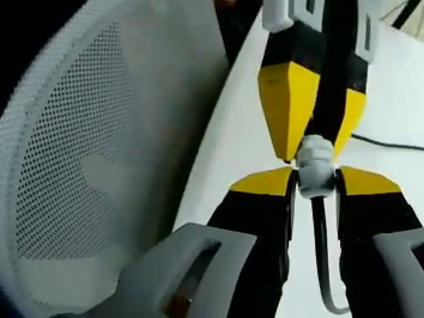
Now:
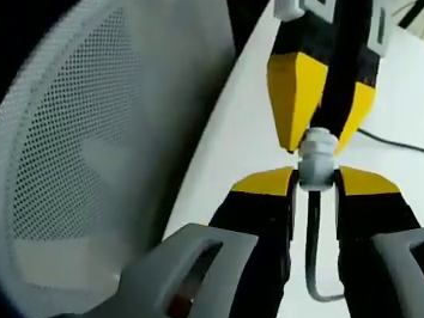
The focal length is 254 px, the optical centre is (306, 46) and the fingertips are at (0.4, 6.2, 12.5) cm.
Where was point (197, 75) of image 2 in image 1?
[191, 88]
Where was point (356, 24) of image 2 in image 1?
[344, 32]
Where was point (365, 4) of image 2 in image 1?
[352, 12]
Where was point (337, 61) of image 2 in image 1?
[327, 69]
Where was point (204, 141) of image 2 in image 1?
[202, 154]
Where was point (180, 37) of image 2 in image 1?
[172, 50]
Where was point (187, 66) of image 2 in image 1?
[181, 79]
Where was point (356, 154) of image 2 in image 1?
[356, 157]
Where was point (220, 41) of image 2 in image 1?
[212, 52]
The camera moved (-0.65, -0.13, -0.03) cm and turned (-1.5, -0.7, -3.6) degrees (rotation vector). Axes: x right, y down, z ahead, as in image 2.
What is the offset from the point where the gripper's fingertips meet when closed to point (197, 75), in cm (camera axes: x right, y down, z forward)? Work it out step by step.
Same point in image 1: (191, 88)
Lens distortion: too large to triangulate
Depth ~ 30.6 cm
Right of the camera ~ -14.1 cm
Down from the camera ~ 3.8 cm
Offset = (right, down, depth) - fingertips = (-14.1, 3.8, 30.6) - (0.4, 6.2, 12.5) = (-14.5, -2.4, 18.1) cm
Between the fingers? no
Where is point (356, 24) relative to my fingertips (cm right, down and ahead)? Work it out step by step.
Same point in image 1: (344, 32)
Lens distortion: small
With the camera's turn undone = (344, 32) rotated by (1.5, 0.7, 3.6) degrees = (348, 28)
Shift in x = 348 - 356 = -8 px, too small to triangulate
Depth ~ 15.4 cm
Right of the camera = (x - centre x) * depth / focal length = (356 - 306) * 15.4 / 254 = 3.0 cm
Down from the camera = (y - centre y) * depth / focal length = (24 - 46) * 15.4 / 254 = -1.3 cm
Offset = (right, down, depth) - fingertips = (3.0, -1.3, 15.4) - (0.4, 6.2, 12.5) = (2.6, -7.5, 2.9) cm
Between the fingers? no
